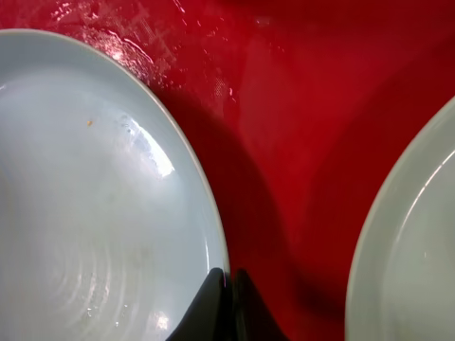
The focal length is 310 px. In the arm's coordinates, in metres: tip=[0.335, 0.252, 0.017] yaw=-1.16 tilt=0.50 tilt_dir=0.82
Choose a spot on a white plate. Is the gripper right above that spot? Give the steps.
White plate: pixel (103, 249)
Going straight down, the gripper lands at: (241, 262)
Gap right in the picture ≈ -0.057 m
Gap up in the picture ≈ 0.003 m
Picture right, in the arm's axes = (cos(yaw), sin(yaw)) = (cos(-1.16), sin(-1.16)) = (0.399, -0.917)
Picture up, in the arm's axes = (-sin(yaw), cos(yaw)) = (0.917, 0.399)
Move = gap right × picture right + gap up × picture up = -0.057 × (0.399, -0.917) + 0.003 × (0.917, 0.399) = (-0.020, 0.053) m
New position = tip + move = (0.335, 0.252) + (-0.020, 0.053) = (0.315, 0.305) m
Distance to move = √((-0.020)² + 0.053²) = 0.057 m
Lined up (within 0.02 m)? 0.057 ≥ 0.02, so no
